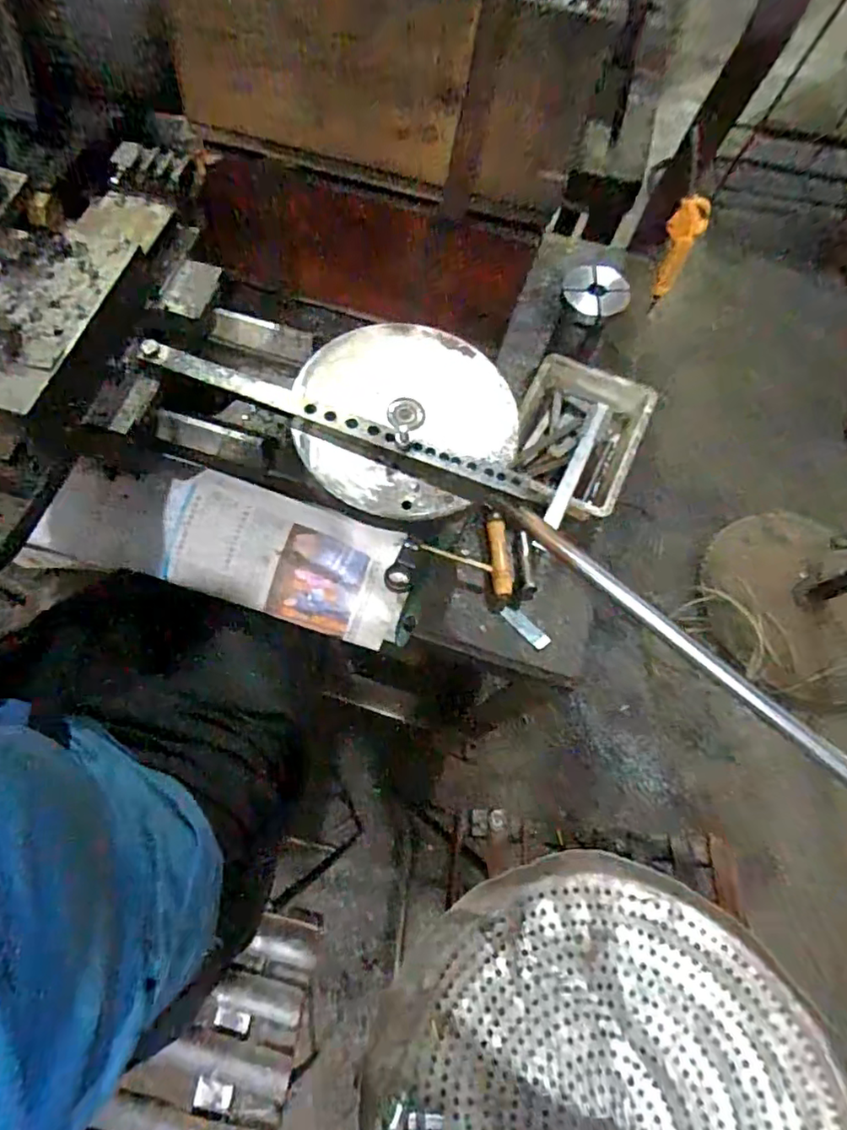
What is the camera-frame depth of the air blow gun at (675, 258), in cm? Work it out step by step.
Edges: (710, 201), (649, 305)
True size parallel to the image plane ≈ 15.9 cm
Apparent size = sqrt((710 - 649)^2 + (305 - 201)^2) = 121 px
Focal length ≈ 590 px
Depth = focal length * true size / apparent size = 590 * 15.9 / 121 = 77.5 cm
